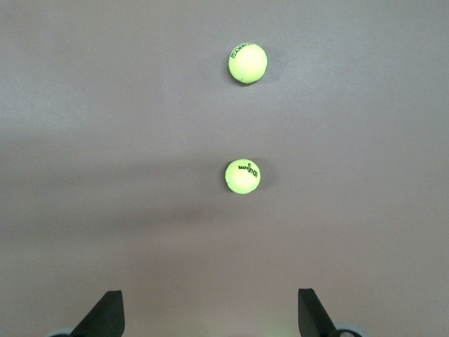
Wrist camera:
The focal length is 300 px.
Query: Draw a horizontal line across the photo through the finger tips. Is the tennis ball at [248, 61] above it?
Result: Yes.
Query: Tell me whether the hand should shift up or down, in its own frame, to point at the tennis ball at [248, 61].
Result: Up.
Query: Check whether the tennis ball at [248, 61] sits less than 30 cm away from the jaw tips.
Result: No.
